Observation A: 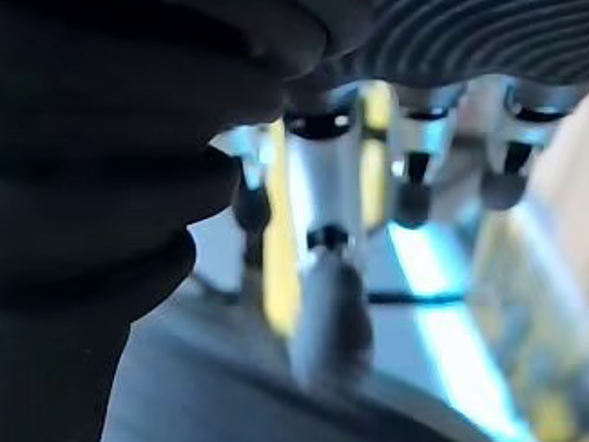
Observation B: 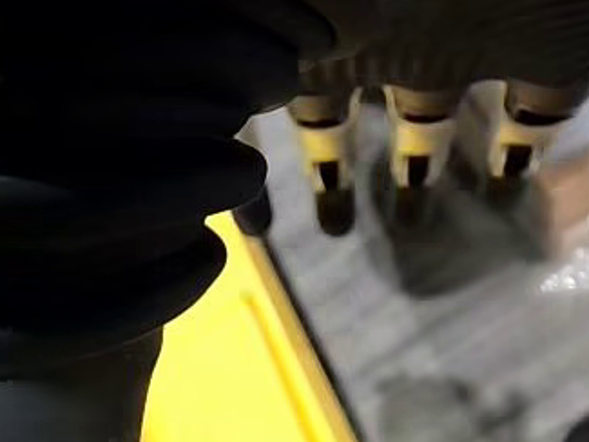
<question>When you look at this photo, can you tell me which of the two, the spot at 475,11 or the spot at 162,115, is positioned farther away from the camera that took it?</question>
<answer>the spot at 475,11</answer>
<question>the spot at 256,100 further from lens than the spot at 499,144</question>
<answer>no</answer>
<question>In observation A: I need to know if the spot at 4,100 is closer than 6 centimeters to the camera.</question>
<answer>yes</answer>
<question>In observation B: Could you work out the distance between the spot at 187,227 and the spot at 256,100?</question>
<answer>about 1.6 centimeters</answer>
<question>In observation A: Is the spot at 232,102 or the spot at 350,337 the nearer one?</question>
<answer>the spot at 232,102</answer>
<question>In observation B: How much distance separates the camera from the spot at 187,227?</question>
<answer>about 6.3 centimeters</answer>
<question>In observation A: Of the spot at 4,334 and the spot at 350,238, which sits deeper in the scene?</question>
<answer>the spot at 350,238</answer>
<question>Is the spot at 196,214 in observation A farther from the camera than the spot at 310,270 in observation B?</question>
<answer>no</answer>
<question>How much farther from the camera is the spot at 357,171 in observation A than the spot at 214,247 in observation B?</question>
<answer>5.4 centimeters</answer>
